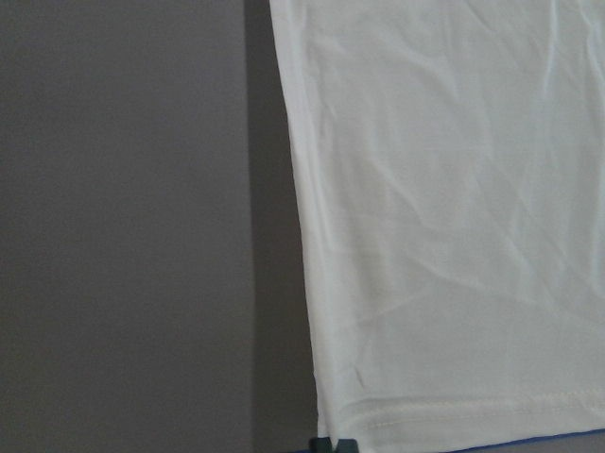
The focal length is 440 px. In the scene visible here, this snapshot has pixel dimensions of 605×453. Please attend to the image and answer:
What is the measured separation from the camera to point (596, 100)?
23.3 centimetres

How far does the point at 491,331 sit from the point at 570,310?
4.7 centimetres

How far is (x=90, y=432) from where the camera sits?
17.9cm

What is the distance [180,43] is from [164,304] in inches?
4.52

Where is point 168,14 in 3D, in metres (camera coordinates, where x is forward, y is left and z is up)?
(0.195, 0.060, 0.095)

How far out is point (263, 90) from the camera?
0.20m

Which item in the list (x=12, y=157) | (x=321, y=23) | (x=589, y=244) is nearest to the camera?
(x=12, y=157)

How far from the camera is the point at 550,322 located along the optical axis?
221 millimetres

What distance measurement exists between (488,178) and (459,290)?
57 millimetres

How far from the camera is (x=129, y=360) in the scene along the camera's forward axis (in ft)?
0.60

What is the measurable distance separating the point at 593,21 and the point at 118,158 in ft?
0.83

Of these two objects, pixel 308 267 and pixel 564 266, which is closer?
pixel 308 267

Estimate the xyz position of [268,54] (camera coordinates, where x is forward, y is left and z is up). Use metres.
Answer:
(0.202, 0.016, 0.081)

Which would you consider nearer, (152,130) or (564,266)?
(152,130)

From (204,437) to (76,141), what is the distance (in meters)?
0.14

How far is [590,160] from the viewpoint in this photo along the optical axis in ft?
0.75

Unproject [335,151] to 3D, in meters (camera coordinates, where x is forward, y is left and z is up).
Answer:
(0.205, -0.015, 0.036)

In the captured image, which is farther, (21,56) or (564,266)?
(564,266)

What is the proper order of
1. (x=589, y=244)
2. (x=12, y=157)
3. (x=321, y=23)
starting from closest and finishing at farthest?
(x=12, y=157) → (x=321, y=23) → (x=589, y=244)

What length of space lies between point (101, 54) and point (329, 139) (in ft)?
0.35

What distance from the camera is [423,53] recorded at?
21.3 cm

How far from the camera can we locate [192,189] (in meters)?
0.19

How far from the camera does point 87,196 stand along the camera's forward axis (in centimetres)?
18.4
